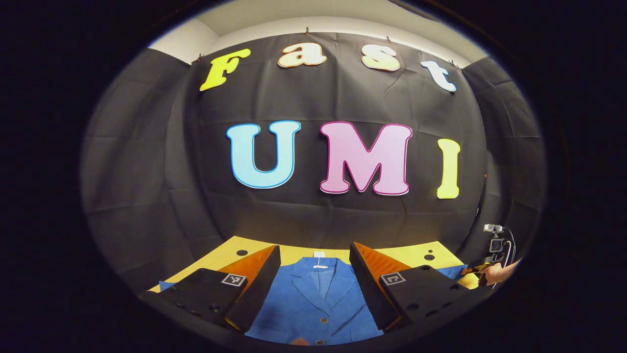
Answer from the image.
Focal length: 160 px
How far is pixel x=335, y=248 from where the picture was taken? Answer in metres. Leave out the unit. 0.684
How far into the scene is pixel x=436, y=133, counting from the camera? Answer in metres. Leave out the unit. 0.499
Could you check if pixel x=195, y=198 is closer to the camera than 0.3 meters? No
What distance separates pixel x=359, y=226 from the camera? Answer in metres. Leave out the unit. 0.639
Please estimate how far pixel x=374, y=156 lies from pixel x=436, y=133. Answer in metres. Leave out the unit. 0.327
